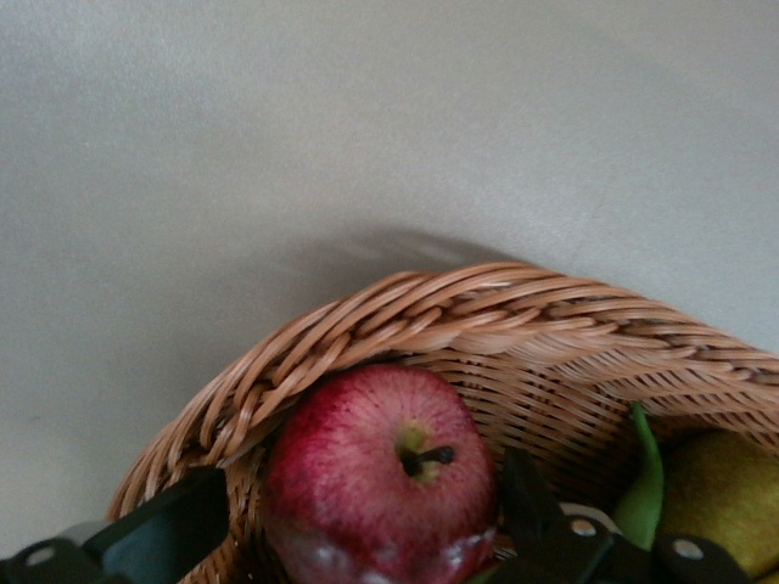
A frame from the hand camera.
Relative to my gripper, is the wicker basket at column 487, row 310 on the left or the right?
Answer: Right.
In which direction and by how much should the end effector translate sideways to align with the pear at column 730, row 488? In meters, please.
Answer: 0.130 meters right.
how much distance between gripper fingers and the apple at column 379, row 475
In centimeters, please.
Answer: Approx. 4.3 centimeters.
